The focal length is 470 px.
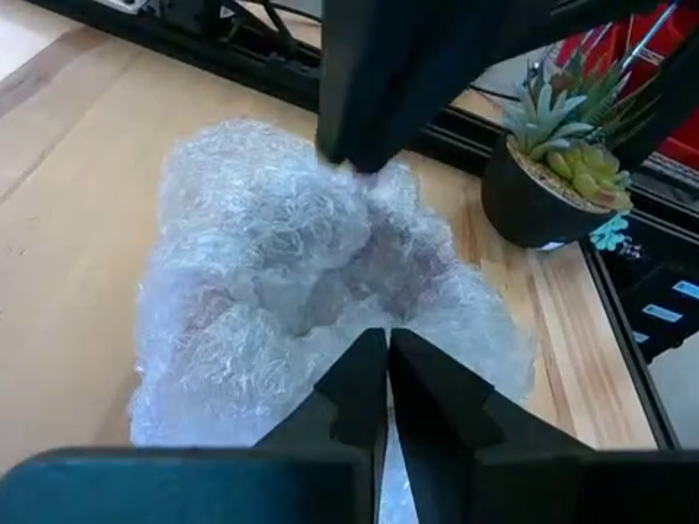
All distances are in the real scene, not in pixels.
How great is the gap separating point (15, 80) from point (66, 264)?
143 mm

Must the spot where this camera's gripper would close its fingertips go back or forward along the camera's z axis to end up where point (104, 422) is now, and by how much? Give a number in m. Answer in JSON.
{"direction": "forward", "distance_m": 0.074}

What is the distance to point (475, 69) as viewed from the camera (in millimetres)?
108

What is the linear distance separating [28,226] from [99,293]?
51 mm

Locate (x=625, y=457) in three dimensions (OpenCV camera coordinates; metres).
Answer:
(0.021, 0.015, 0.035)

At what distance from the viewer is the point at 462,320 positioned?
13.5 cm

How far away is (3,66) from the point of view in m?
0.284

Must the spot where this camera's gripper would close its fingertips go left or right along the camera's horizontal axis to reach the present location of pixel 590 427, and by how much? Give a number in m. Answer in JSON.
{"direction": "right", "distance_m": 0.135}

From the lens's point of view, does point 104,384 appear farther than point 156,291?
Yes

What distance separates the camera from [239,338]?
0.126 m

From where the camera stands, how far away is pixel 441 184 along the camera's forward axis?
0.388 meters

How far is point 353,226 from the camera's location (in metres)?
0.143

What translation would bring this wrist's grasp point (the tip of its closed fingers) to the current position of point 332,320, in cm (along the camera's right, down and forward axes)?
(-1.4, -0.3, 3.0)

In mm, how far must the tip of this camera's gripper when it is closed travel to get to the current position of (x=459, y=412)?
44

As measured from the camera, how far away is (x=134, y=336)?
210 mm

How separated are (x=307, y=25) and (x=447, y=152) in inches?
7.28

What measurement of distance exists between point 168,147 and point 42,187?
77 mm

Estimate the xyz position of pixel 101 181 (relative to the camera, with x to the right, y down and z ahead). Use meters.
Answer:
(-0.137, -0.045, 0.258)

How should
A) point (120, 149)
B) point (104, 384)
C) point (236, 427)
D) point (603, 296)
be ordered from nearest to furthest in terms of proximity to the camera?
1. point (236, 427)
2. point (104, 384)
3. point (120, 149)
4. point (603, 296)

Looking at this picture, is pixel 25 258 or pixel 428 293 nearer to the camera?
pixel 428 293

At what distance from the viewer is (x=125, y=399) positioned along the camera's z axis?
192mm

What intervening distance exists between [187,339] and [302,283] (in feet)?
0.118

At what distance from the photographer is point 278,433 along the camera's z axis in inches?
2.37

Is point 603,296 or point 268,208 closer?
point 268,208

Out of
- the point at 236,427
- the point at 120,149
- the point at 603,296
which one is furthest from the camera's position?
the point at 603,296

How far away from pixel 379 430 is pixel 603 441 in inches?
10.59

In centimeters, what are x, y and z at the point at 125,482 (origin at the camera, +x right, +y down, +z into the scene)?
(-1.7, 1.6, 3.5)
